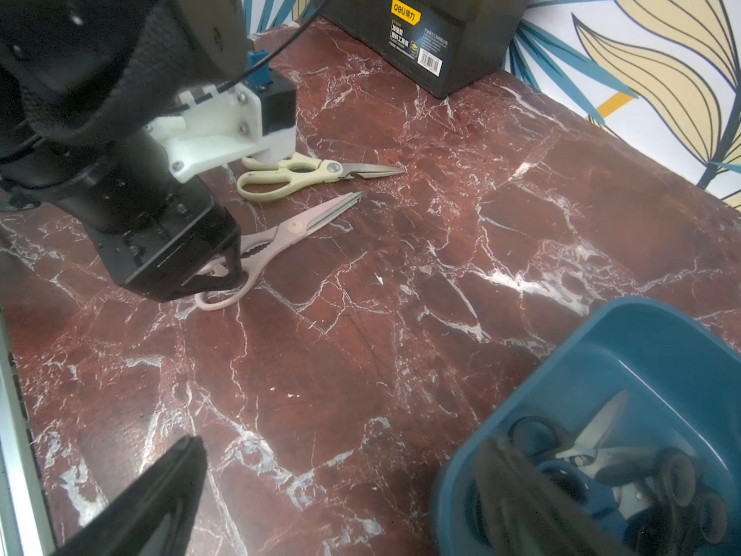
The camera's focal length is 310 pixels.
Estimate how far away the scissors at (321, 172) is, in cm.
36.3
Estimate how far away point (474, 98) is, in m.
0.465
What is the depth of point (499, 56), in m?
0.472
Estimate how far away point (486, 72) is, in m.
0.483
